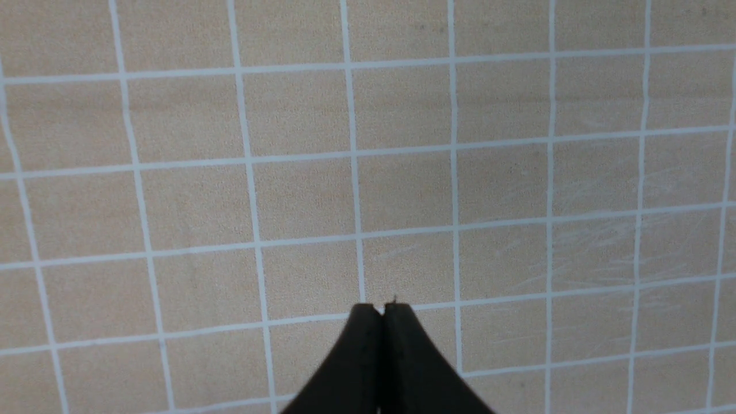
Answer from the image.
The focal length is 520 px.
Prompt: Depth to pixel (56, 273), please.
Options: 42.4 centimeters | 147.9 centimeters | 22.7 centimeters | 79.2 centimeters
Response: 22.7 centimeters

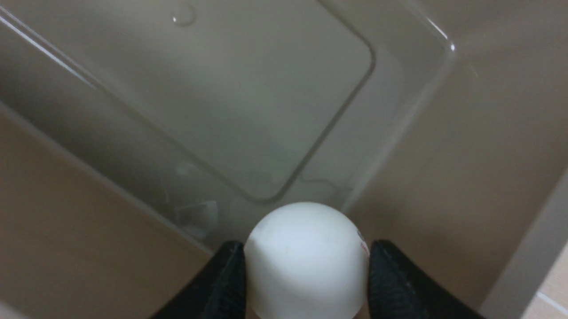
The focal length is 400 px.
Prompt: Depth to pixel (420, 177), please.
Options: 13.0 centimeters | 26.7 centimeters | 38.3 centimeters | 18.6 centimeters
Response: 18.6 centimeters

